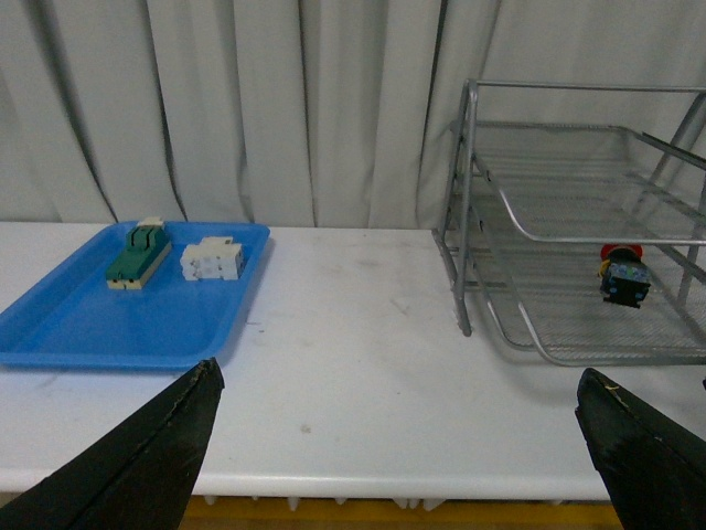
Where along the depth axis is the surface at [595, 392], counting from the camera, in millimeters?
Its depth is about 92 mm.
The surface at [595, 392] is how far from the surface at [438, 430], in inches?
About 13.0 in.
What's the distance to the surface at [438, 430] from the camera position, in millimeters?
I'd estimate 399 mm.
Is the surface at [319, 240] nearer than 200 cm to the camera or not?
yes
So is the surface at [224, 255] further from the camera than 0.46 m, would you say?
yes
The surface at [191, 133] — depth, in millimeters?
I'd estimate 652 mm.
